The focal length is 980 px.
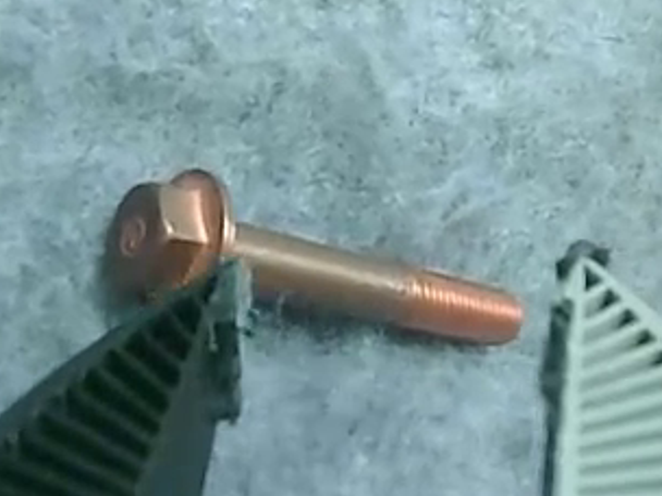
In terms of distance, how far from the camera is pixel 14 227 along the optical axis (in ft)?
0.40

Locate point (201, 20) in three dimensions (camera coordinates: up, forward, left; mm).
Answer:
(32, 134, 18)

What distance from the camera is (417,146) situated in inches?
6.22

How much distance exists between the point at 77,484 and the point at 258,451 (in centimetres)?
5.5

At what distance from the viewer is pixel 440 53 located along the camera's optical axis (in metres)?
0.16

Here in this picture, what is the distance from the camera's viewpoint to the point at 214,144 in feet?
0.45

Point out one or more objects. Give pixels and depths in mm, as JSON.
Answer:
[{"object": "copper bolt", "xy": [316, 277], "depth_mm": 140}]

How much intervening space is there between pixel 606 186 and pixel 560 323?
7.7 cm

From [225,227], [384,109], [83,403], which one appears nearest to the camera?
[83,403]

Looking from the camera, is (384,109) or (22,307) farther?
(384,109)

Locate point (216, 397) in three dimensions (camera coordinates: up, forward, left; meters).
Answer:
(-0.018, 0.122, 0.014)

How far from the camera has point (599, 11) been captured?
178mm

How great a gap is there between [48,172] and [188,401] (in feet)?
0.12

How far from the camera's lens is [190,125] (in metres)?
0.14

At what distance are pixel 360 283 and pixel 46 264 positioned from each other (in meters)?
0.05

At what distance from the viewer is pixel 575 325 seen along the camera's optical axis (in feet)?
0.36

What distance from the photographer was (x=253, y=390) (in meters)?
0.15

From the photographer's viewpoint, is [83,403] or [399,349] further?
[399,349]
